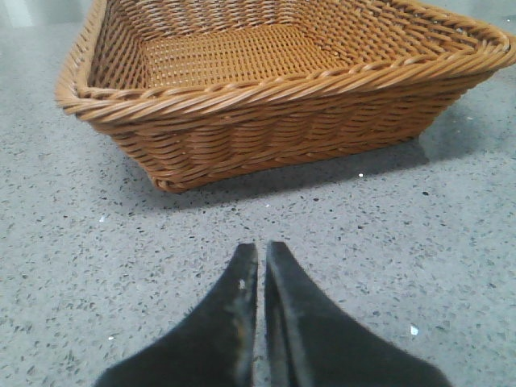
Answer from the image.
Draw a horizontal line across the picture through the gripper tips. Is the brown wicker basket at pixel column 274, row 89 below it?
no

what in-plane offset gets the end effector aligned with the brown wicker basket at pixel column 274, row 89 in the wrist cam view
0.008 meters right and 0.047 meters up

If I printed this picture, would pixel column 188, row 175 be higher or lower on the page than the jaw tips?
higher

